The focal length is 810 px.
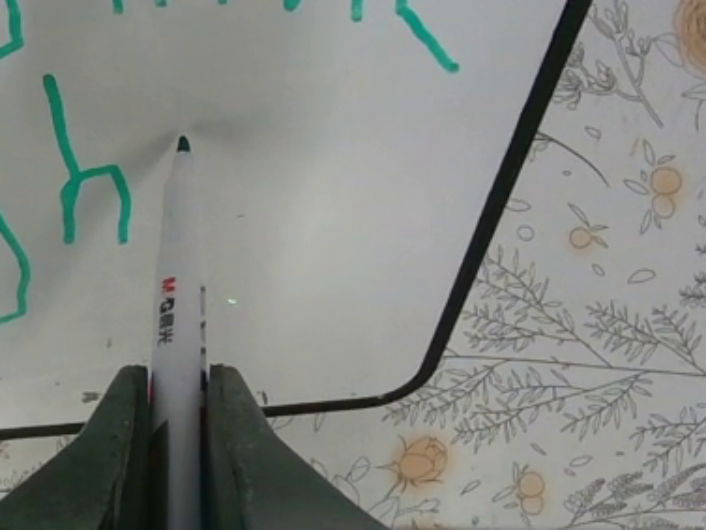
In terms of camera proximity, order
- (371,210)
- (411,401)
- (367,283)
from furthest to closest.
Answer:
(411,401)
(367,283)
(371,210)

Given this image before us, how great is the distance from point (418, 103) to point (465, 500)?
0.588ft

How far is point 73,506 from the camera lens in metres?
0.078

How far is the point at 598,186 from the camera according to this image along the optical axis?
0.342 meters

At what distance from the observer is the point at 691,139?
0.354 m

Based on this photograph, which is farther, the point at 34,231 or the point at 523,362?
the point at 523,362

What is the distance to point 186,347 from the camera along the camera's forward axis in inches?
5.30

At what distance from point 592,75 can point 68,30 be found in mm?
237

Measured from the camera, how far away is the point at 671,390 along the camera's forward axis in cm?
34.8

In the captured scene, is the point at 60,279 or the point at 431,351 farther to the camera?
the point at 431,351

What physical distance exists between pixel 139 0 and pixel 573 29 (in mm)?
97

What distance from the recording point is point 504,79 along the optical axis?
0.201m

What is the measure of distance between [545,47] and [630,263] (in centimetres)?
16.8

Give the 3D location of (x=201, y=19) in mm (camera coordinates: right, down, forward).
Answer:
(-32, -51, 166)

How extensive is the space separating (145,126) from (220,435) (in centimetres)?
9.9

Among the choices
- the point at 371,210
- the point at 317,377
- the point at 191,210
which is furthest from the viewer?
the point at 317,377

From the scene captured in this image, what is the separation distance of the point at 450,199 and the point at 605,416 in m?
0.154

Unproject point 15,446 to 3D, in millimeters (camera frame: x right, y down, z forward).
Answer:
(-121, 66, 273)

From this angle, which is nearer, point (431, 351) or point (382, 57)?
point (382, 57)

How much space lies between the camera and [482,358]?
32.6 centimetres

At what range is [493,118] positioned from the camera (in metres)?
0.209

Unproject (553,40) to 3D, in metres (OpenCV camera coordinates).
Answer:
(0.043, -0.050, 0.196)

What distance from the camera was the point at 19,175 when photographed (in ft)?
0.597
